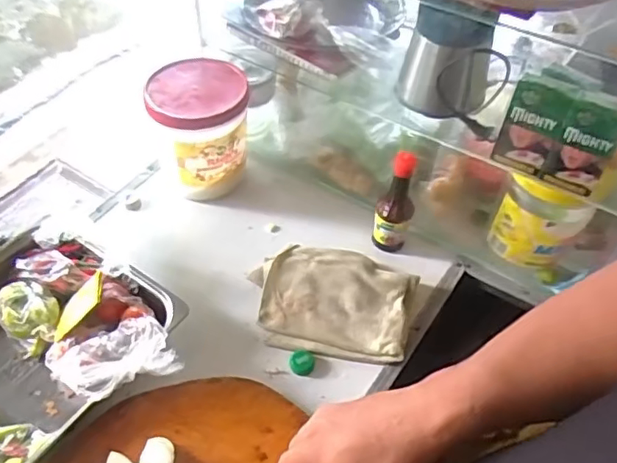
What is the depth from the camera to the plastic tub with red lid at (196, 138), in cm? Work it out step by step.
Opposite edges: (196, 57), (196, 201)
Physical size across the view ~ 20.4 cm
Size in pixels = 201 - 57 = 144 px
Focal length ~ 580 px
Distance = focal length * physical size / size in pixels = 580 * 20.4 / 144 = 82.2 cm
